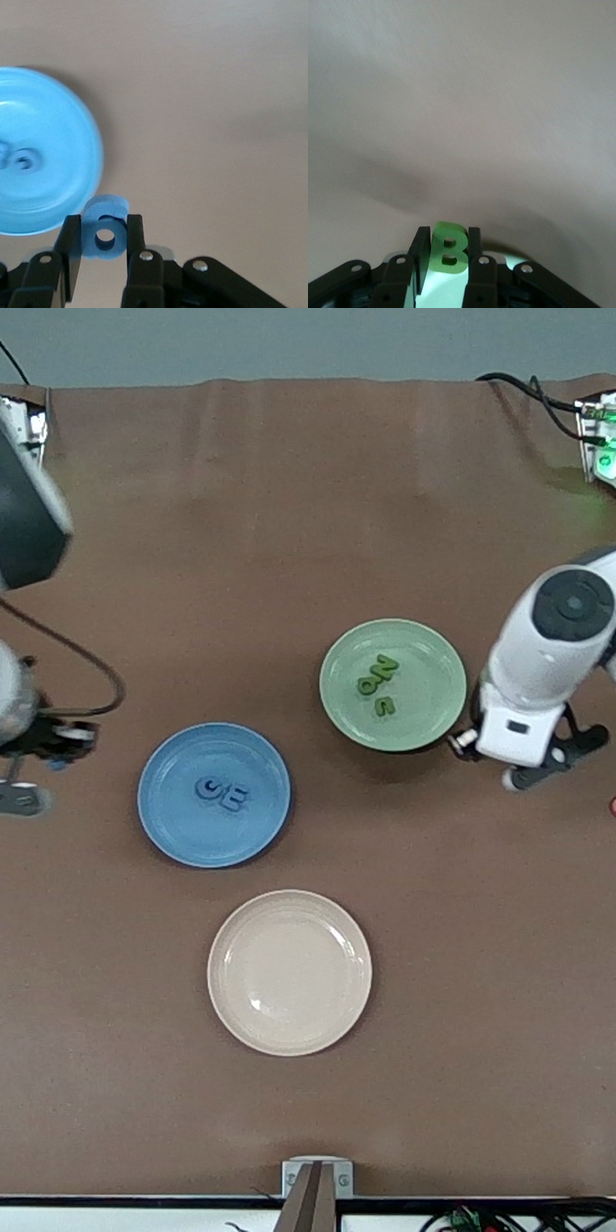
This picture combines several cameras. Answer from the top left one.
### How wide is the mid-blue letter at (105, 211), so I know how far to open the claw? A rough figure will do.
roughly 2cm

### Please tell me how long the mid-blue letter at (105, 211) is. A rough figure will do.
roughly 3cm

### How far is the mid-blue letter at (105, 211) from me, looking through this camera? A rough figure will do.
roughly 15cm

